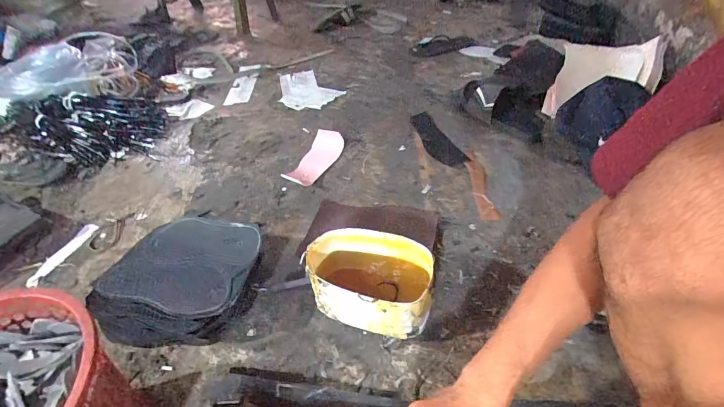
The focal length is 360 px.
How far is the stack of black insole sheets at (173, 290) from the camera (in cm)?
67.0
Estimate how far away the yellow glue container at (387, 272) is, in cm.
61.3
